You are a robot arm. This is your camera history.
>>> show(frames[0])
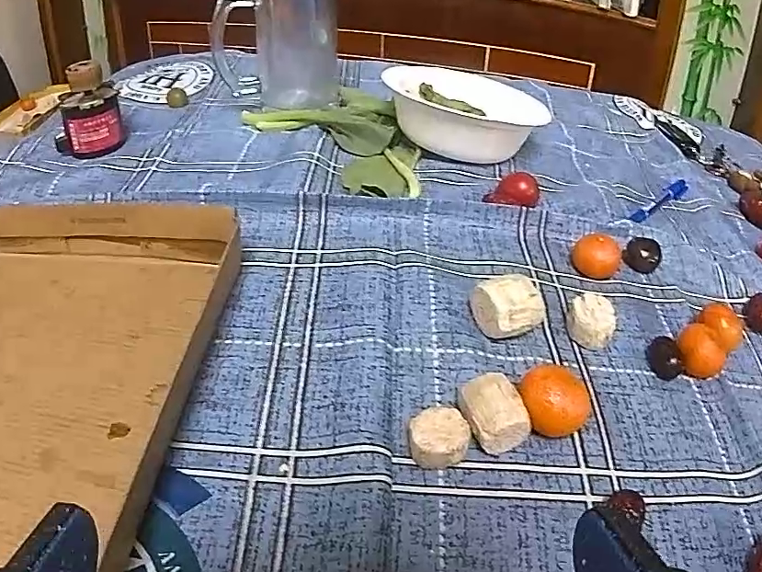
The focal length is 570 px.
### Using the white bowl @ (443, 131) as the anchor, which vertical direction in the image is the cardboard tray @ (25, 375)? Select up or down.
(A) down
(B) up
A

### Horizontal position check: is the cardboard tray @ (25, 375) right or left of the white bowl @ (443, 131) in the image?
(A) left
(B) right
A

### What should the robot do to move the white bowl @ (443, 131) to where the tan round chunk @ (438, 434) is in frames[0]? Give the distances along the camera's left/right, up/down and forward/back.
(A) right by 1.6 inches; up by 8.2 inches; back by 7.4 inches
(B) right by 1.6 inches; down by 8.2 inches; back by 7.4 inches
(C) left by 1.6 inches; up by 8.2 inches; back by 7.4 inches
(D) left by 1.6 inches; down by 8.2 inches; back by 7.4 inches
D

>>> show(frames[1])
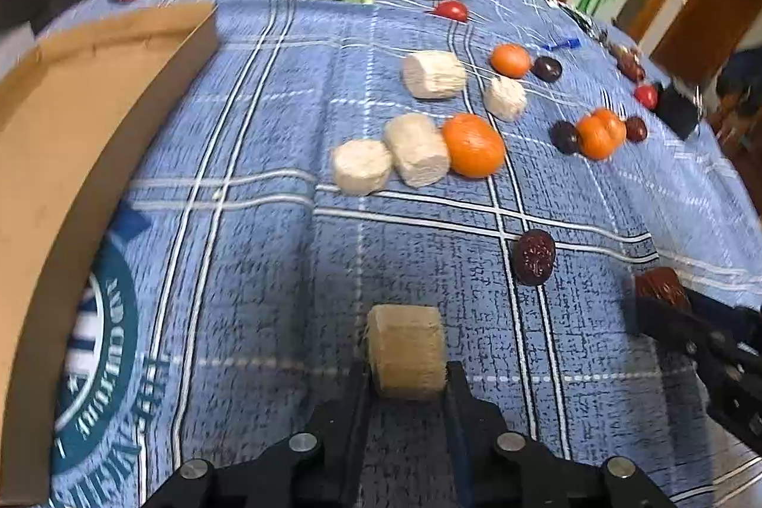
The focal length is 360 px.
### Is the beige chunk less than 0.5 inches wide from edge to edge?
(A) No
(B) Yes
A

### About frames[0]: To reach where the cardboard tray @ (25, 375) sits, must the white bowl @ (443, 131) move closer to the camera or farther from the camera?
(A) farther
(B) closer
B

